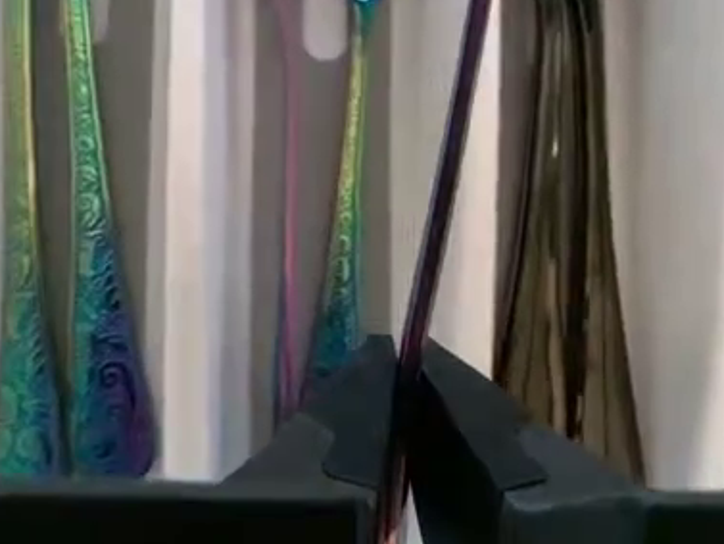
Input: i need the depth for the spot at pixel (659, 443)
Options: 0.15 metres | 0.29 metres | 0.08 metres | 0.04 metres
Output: 0.15 metres
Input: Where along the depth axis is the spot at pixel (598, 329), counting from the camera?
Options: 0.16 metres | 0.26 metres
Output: 0.16 metres
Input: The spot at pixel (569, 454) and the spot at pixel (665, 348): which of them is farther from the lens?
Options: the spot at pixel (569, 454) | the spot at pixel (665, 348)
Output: the spot at pixel (665, 348)
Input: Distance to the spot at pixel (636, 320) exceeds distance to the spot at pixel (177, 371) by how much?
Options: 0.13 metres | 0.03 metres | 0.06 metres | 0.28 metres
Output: 0.03 metres
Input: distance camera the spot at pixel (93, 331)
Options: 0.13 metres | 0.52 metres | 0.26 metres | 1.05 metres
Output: 0.13 metres
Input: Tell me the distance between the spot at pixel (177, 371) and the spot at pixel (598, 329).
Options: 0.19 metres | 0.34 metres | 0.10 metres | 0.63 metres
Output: 0.10 metres
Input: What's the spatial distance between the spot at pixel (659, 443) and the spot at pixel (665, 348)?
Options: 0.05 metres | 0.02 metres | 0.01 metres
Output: 0.02 metres
